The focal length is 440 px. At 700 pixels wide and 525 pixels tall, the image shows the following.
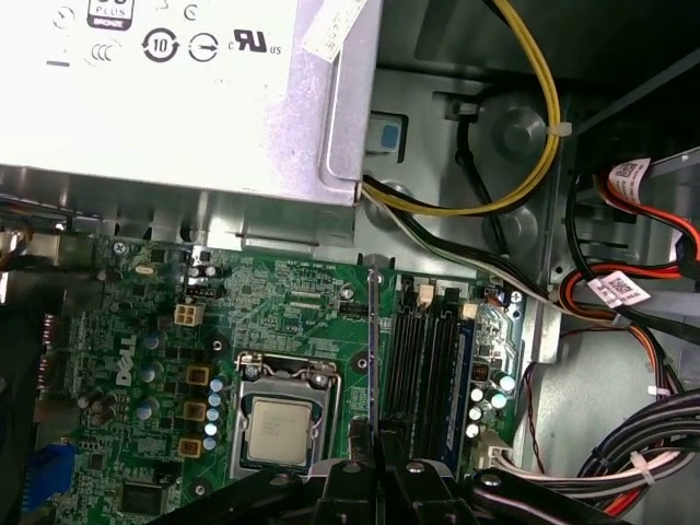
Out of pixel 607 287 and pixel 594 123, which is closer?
pixel 607 287

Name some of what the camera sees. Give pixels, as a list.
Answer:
- memory stick (372,362)

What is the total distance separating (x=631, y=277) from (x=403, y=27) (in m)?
0.146

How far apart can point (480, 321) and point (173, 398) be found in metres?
0.165

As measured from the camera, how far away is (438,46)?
0.208 meters

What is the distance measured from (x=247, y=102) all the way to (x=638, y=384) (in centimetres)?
25.9

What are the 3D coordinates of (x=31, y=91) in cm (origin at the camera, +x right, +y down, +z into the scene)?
(-6.1, -3.4, 8.2)

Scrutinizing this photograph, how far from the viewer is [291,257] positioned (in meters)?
0.226

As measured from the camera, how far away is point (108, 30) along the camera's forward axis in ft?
0.270

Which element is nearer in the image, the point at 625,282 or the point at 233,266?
the point at 625,282

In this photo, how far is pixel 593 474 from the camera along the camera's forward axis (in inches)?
7.07

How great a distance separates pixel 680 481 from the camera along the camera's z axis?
9.53 inches

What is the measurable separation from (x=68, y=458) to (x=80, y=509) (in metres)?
0.028

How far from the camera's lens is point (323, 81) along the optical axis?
0.082 meters

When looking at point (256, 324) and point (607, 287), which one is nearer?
point (607, 287)

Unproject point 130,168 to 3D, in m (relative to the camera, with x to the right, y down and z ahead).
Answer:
(-0.042, -0.019, 0.082)

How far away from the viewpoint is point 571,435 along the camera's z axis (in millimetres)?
239

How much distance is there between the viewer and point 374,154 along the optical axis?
9.35 inches
